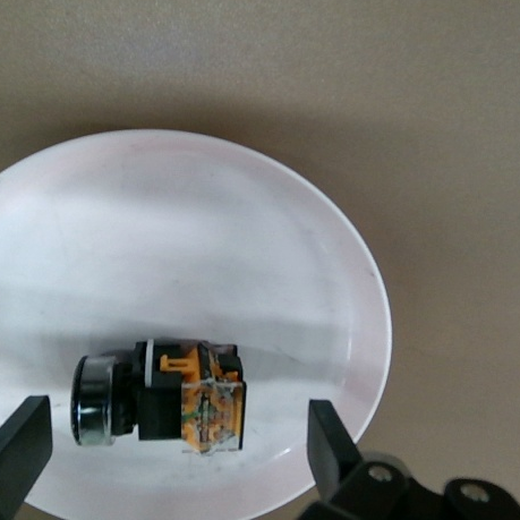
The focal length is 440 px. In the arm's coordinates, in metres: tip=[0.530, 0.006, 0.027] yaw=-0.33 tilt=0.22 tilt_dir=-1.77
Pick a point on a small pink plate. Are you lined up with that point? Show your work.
Small pink plate: pixel (154, 237)
Where the gripper would land: (183, 406)
Offset right in the picture ≈ -0.011 m
Offset up in the picture ≈ 0.059 m
Picture right, in the arm's axes = (cos(yaw), sin(yaw)) = (cos(-0.33), sin(-0.33)) = (0.946, -0.324)
Picture up, in the arm's axes = (-sin(yaw), cos(yaw)) = (0.324, 0.946)
Move = offset right × picture right + offset up × picture up = -0.011 × (0.946, -0.324) + 0.059 × (0.324, 0.946) = (0.009, 0.059) m
Goal = tip + move = (0.530, 0.006) + (0.009, 0.059) = (0.539, 0.065) m
Distance to move = √(0.009² + 0.059²) = 0.060 m
Lined up (within 0.02 m)? 0.060 ≥ 0.02, so no
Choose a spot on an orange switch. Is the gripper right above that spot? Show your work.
Orange switch: pixel (165, 394)
Where the gripper would land: (183, 406)
Offset right in the picture ≈ -0.007 m
Offset up in the picture ≈ 0.005 m
Picture right, in the arm's axes = (cos(yaw), sin(yaw)) = (cos(-0.33), sin(-0.33)) = (0.946, -0.324)
Picture up, in the arm's axes = (-sin(yaw), cos(yaw)) = (0.324, 0.946)
Move = offset right × picture right + offset up × picture up = -0.007 × (0.946, -0.324) + 0.005 × (0.324, 0.946) = (-0.005, 0.007) m
Goal = tip + move = (0.530, 0.006) + (-0.005, 0.007) = (0.525, 0.013) m
Distance to move = √((-0.005)² + 0.007²) = 0.009 m
Lined up (within 0.02 m)? 0.009 < 0.02, so yes
